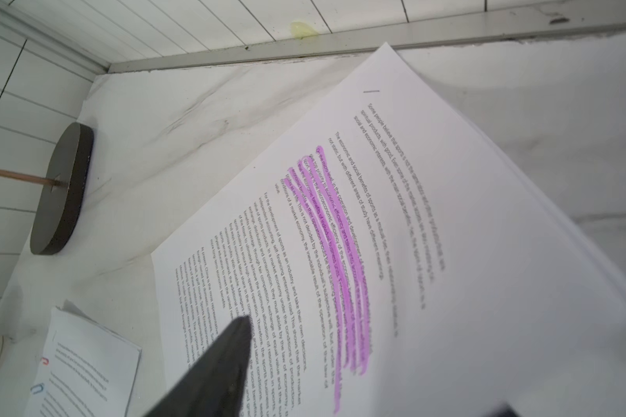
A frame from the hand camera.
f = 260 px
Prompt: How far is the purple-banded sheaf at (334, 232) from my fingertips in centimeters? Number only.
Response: 9.0

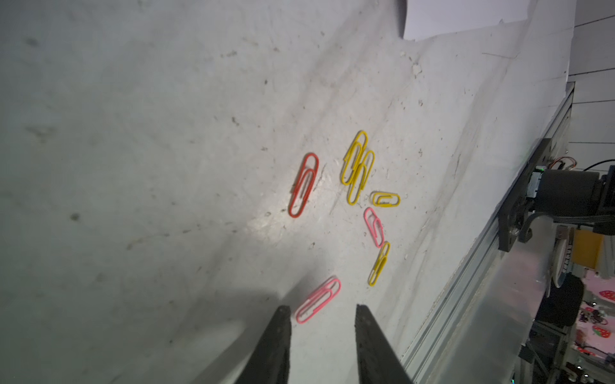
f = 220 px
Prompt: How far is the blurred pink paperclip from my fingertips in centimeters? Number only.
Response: 1.6

